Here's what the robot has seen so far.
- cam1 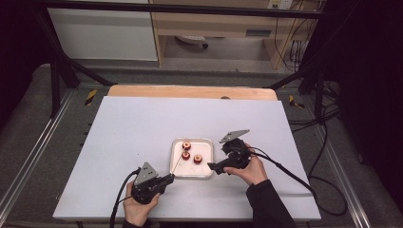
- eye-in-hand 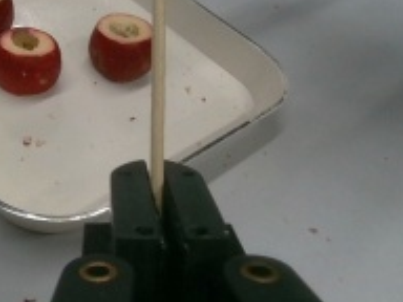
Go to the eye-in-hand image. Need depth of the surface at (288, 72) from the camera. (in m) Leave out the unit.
0.258
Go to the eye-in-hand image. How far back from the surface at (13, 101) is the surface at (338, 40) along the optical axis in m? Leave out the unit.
0.124
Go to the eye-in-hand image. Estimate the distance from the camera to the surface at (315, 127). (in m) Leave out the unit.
0.231
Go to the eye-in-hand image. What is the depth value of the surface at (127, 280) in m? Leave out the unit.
0.065
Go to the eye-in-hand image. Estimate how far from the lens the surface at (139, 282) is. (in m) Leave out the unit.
0.074
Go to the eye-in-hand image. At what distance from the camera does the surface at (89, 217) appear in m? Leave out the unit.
0.134
